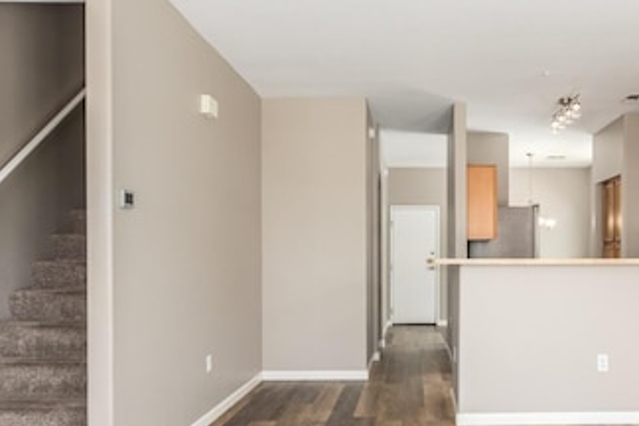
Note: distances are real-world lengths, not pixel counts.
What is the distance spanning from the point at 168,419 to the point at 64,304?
0.97m

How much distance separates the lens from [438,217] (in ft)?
28.6

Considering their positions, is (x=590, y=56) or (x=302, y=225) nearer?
(x=590, y=56)

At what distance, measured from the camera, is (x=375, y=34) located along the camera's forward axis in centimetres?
377

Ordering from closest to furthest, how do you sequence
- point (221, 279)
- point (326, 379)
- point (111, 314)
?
point (111, 314)
point (221, 279)
point (326, 379)

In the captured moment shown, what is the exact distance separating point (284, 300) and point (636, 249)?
357 centimetres

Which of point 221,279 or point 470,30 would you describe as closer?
point 470,30

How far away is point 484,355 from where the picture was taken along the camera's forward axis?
366 centimetres

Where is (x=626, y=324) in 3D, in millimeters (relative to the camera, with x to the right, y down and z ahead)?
(2077, 751, 3498)

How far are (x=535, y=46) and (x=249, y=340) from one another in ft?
10.5

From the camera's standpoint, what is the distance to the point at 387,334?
7818 millimetres

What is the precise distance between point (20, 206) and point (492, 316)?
3.10 metres

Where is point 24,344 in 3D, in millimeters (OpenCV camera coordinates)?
(-1597, 756, 3564)

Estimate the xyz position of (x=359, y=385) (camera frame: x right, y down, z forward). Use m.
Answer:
(0.37, 1.51, 4.89)

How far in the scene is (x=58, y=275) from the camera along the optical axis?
4.00 m

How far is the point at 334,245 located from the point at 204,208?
4.95 feet

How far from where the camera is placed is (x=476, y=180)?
5.98 meters

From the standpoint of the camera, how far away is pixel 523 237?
20.0 feet

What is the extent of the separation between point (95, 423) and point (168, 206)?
125cm

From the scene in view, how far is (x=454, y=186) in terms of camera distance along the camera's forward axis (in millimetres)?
5667

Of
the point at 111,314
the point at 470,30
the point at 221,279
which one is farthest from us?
the point at 221,279

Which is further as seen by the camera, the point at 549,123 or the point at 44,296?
the point at 549,123

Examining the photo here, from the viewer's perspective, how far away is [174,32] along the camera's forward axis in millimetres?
3657
